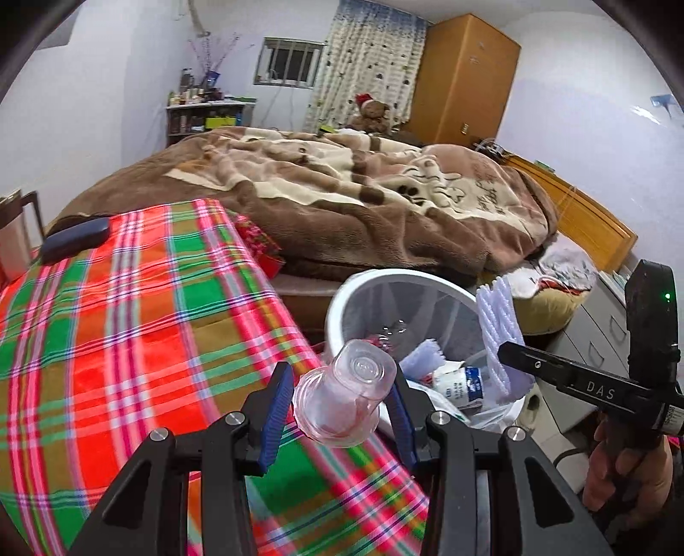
The actual distance between the plaid tablecloth at (128, 334) and the white trash bin at (338, 308) is close to 21.4cm.
Along the camera's viewing axis, the brown blanket at (364, 193) is 75.6cm out.
Along the camera's viewing axis, the white trash bin at (338, 308) is 26.7cm out.
The range from the camera to the point at (216, 198) is 50.2cm.
Between the plaid tablecloth at (128, 334) and the point at (271, 279), the more distant from the lens is the point at (271, 279).
The difference in camera distance, the point at (297, 87) minus the point at (477, 252), is 130.5cm.
In the depth comparison of the point at (195, 361) and the point at (531, 418), the closer one is the point at (195, 361).
